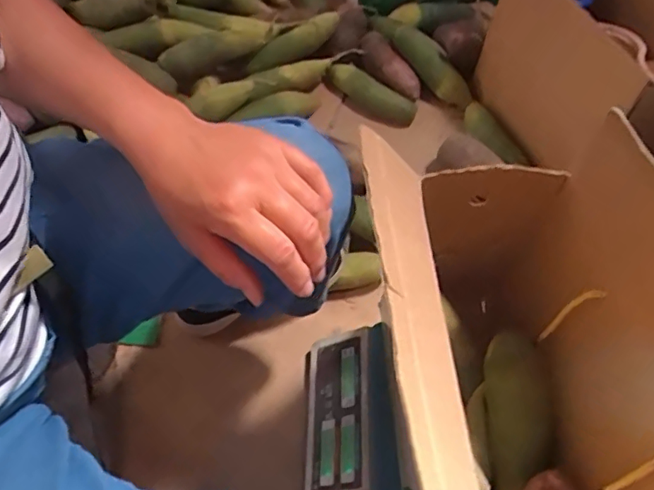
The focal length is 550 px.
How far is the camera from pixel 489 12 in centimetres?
110.6

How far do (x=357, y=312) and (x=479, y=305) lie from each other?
0.178 m

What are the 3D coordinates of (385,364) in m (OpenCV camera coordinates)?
(0.072, 0.145, 0.673)

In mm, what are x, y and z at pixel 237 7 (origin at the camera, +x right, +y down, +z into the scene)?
(-173, -461, 1077)

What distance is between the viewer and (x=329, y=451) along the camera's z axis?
677 millimetres

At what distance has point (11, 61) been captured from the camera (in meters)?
0.384

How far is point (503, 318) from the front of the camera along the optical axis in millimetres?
686

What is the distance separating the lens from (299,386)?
75.7 centimetres

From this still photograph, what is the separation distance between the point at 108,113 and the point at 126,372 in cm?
51.2

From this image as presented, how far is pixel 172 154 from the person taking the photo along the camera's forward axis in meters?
0.332

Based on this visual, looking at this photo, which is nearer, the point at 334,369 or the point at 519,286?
the point at 519,286

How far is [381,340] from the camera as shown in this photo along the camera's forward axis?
68.9cm

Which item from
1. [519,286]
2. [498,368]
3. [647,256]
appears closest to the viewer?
[647,256]

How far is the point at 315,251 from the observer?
0.344 meters

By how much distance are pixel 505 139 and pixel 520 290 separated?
376 mm

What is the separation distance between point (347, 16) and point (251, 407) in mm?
749

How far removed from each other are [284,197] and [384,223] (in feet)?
0.291

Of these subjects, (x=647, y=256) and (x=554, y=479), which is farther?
(x=554, y=479)

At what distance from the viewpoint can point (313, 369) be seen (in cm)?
75.3

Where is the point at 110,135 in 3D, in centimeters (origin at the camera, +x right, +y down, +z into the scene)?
(-13.8, -7.0, 35.4)

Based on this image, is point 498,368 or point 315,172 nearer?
point 315,172

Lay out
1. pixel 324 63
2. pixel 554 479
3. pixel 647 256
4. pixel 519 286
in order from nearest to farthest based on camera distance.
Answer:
pixel 647 256, pixel 554 479, pixel 519 286, pixel 324 63

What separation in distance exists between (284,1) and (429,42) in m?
0.340
